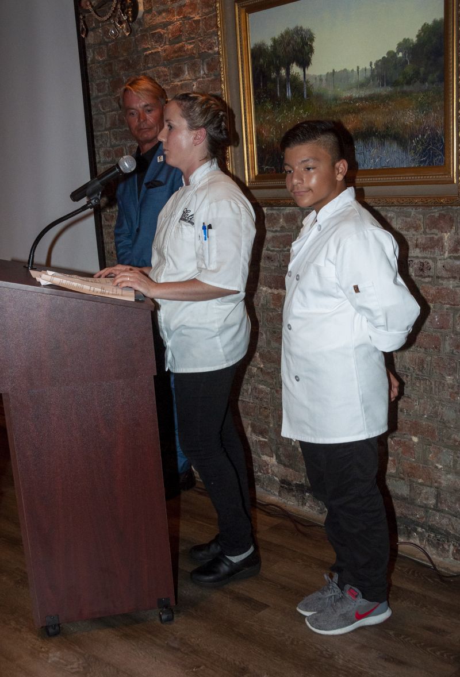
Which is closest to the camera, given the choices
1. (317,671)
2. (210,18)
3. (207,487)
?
(317,671)

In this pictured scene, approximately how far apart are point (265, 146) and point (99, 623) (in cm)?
198

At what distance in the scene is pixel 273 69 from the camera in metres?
2.82

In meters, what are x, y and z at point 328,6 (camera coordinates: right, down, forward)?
(0.37, -1.25, 2.57)

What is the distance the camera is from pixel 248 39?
9.45 feet

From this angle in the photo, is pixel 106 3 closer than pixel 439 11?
No

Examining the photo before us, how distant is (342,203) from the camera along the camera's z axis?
200 cm

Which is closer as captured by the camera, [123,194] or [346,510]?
[346,510]

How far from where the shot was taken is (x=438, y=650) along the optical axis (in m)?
2.07

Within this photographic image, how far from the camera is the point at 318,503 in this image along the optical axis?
301 cm

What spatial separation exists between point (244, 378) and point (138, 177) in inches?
41.9

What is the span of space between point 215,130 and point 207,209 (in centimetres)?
29

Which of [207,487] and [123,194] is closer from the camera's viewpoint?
[207,487]

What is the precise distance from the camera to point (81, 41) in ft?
12.1

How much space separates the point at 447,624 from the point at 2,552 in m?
1.73

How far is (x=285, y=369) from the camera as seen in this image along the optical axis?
2158 millimetres

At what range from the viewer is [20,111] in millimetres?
4094

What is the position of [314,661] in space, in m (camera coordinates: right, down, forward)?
(0.25, 0.96, 2.04)

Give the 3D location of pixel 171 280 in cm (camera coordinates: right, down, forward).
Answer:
(-19, -19, 229)

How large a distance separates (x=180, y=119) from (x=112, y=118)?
1.55 metres

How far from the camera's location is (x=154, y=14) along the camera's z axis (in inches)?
129

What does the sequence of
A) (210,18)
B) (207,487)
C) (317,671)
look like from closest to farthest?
1. (317,671)
2. (207,487)
3. (210,18)

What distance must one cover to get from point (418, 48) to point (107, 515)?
1844 millimetres
